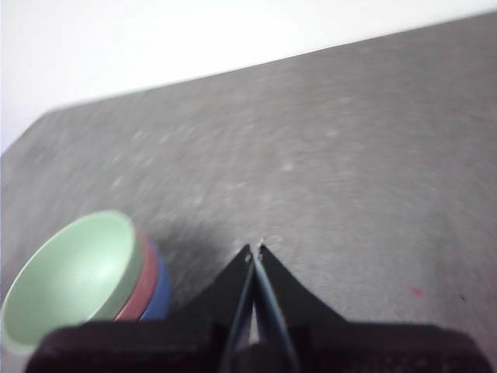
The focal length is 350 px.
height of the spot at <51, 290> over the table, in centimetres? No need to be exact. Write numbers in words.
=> seven centimetres
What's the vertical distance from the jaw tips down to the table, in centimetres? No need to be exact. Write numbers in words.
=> twenty-three centimetres
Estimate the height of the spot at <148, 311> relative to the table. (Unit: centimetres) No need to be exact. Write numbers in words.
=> six centimetres
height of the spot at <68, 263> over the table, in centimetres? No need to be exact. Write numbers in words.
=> seven centimetres
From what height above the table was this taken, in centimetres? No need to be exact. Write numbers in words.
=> thirty-four centimetres
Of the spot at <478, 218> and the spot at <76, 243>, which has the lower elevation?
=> the spot at <478, 218>
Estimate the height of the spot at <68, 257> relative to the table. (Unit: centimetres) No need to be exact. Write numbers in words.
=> eight centimetres
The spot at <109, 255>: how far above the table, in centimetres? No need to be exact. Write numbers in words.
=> six centimetres
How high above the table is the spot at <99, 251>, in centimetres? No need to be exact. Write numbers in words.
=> seven centimetres
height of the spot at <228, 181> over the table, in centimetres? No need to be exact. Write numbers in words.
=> zero centimetres
